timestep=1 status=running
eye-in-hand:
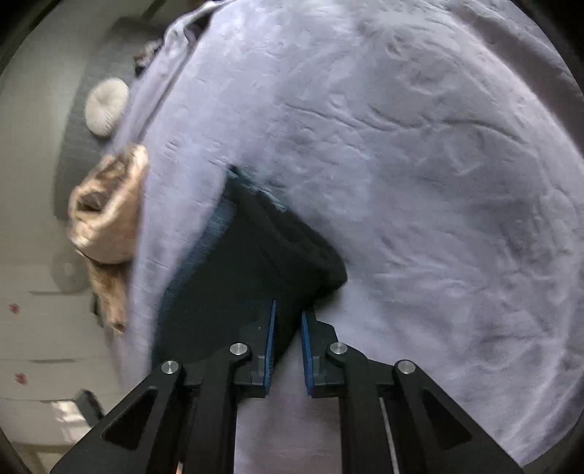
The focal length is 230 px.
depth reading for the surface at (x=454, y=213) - 8.1 cm
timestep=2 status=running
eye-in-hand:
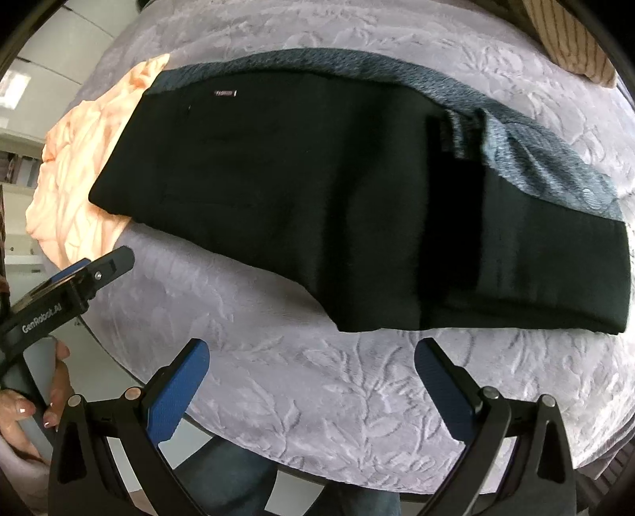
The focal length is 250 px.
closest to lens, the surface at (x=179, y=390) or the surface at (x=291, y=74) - the surface at (x=179, y=390)
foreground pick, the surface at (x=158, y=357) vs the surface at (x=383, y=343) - the surface at (x=383, y=343)
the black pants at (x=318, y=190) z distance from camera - 16.4 cm
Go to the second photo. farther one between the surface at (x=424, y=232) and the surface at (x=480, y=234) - the surface at (x=424, y=232)
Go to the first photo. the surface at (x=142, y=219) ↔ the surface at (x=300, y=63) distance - 40.4 cm
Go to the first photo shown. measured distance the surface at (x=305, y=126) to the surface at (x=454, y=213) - 11.3 cm
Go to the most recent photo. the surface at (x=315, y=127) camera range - 16.7 cm
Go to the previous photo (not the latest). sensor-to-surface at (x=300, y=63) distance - 14.6 cm
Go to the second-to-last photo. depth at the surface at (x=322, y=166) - 13.4 cm
